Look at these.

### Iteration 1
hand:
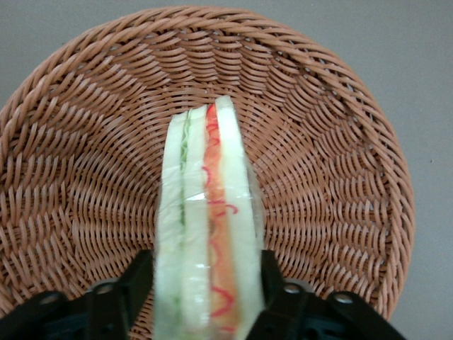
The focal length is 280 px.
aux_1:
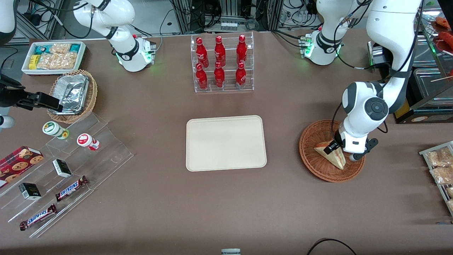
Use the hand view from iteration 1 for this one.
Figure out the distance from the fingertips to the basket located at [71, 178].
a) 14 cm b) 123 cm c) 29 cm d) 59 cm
a) 14 cm

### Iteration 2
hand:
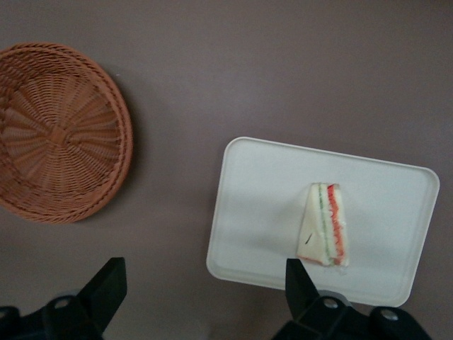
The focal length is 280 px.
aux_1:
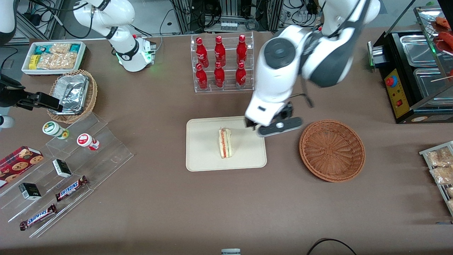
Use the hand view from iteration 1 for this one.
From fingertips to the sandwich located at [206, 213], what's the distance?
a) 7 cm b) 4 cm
b) 4 cm
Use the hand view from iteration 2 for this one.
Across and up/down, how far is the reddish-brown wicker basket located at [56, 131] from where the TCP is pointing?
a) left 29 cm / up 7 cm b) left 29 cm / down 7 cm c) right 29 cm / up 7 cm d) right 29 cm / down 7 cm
a) left 29 cm / up 7 cm
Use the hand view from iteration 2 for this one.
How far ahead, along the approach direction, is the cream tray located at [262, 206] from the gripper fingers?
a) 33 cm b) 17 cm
a) 33 cm
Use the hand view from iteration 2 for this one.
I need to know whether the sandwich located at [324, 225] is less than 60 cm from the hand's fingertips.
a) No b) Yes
b) Yes
